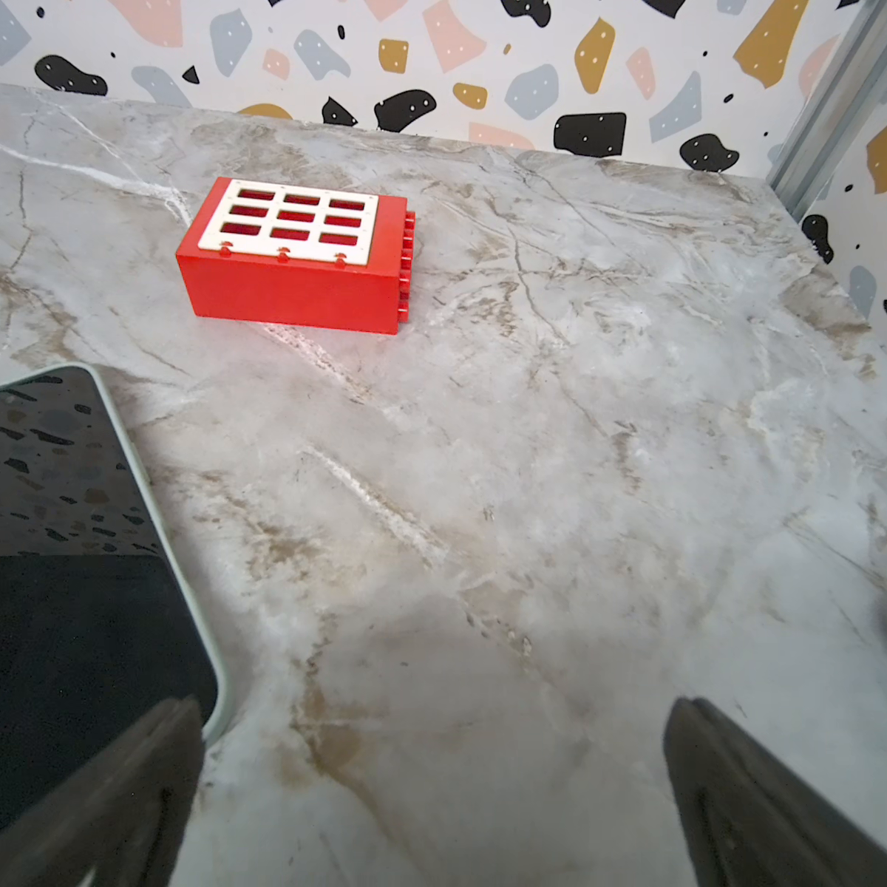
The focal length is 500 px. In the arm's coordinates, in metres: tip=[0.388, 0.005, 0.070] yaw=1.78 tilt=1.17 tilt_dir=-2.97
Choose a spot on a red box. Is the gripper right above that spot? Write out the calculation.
Red box: pixel (336, 293)
Where the gripper would land: (421, 776)
Error right in the picture ≈ -0.044 m
Error up in the picture ≈ 0.171 m
Picture right, in the arm's axes = (cos(yaw), sin(yaw)) = (cos(1.78), sin(1.78)) = (-0.208, 0.978)
Picture up, in the arm's axes = (-sin(yaw), cos(yaw)) = (-0.978, -0.208)
Move = error right × picture right + error up × picture up = -0.044 × (-0.208, 0.978) + 0.171 × (-0.978, -0.208) = (-0.158, -0.079) m
Goal = tip + move = (0.388, 0.005) + (-0.158, -0.079) = (0.230, -0.074) m
Length of the move = √((-0.158)² + (-0.079)²) = 0.177 m
Lined up (within 0.02 m)? 0.177 ≥ 0.02, so no
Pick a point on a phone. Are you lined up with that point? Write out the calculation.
Phone: pixel (41, 626)
Where the gripper would land: (421, 776)
Error right in the picture ≈ -0.111 m
Error up in the picture ≈ 0.031 m
Picture right, in the arm's axes = (cos(yaw), sin(yaw)) = (cos(1.78), sin(1.78)) = (-0.208, 0.978)
Picture up, in the arm's axes = (-sin(yaw), cos(yaw)) = (-0.978, -0.208)
Move = error right × picture right + error up × picture up = -0.111 × (-0.208, 0.978) + 0.031 × (-0.978, -0.208) = (-0.007, -0.115) m
Goal = tip + move = (0.388, 0.005) + (-0.007, -0.115) = (0.381, -0.110) m
Length of the move = √((-0.007)² + (-0.115)²) = 0.115 m
Lined up (within 0.02 m)? 0.115 ≥ 0.02, so no
